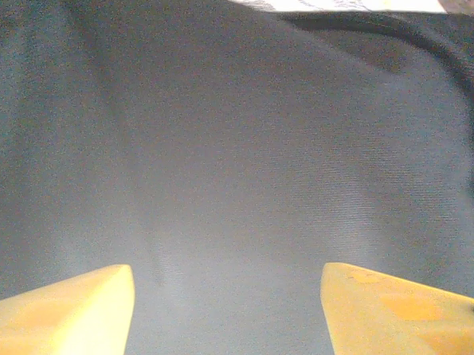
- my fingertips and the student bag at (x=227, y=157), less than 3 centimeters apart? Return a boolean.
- False
